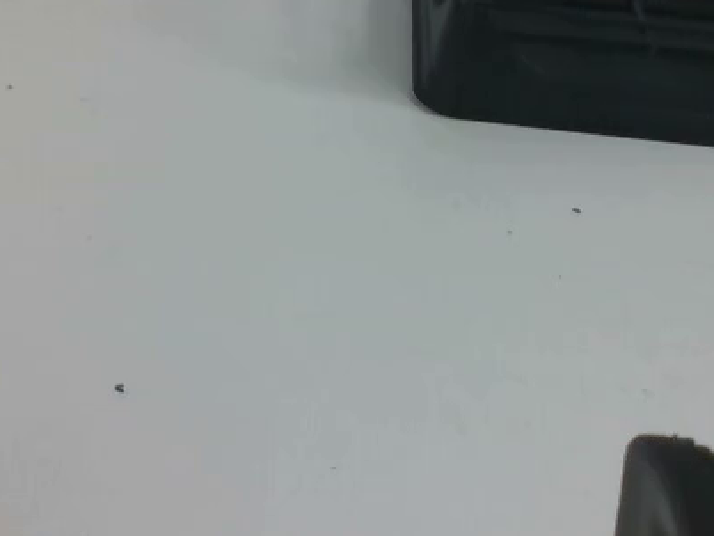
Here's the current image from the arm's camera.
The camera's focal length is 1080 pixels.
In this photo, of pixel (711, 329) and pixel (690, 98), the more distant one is pixel (690, 98).
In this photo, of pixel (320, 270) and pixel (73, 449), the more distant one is pixel (320, 270).
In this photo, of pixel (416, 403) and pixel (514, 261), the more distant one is pixel (514, 261).
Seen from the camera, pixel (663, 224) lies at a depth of 38.2 cm.
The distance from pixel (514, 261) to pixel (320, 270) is 6.5 cm.
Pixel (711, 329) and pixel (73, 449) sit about 19.6 cm from each other.
